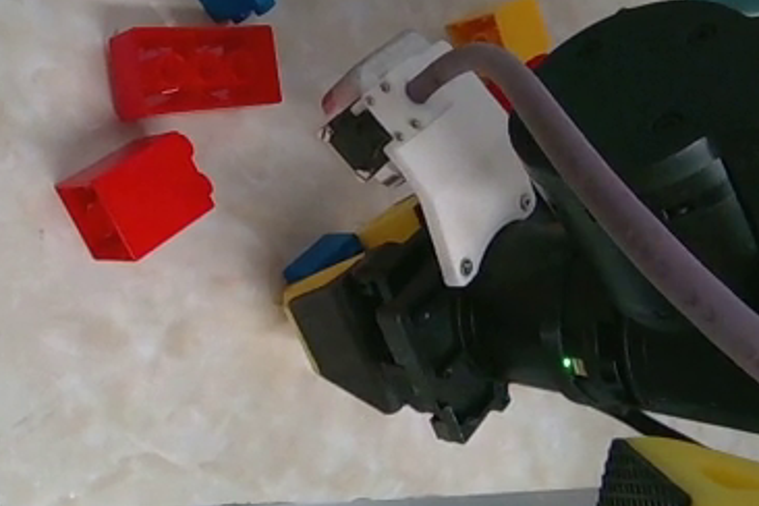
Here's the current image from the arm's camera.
> Which side should I shove the red lego at (144, 193) from, right or left, so it slides out of the frame across the more distant side edge?
left
> From the camera's own point of view, is the red lego at (144, 193) toward its right or left?
left
